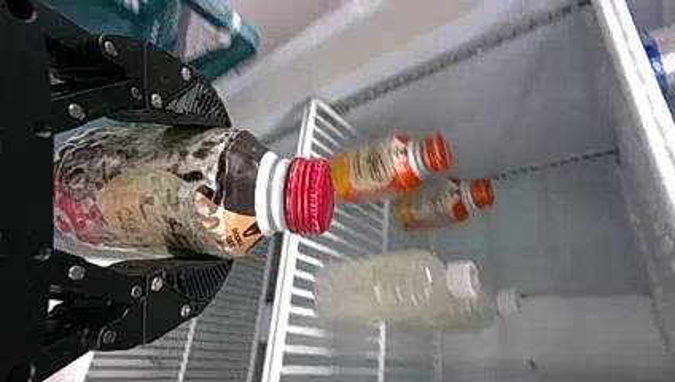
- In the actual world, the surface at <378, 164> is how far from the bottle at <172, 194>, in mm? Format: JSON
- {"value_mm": 237}
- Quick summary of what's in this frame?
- A black gripper holds a red-capped bottle on its side in front of a white wire shelf, with several more bottles beyond it.
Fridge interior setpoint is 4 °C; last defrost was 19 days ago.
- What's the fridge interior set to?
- The fridge interior is set to 4 °C.
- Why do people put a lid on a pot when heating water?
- A lid traps heat and steam, so the water boils sooner.
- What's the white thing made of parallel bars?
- A wire rack shelf
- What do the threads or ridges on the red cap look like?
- Ridged rings around the side
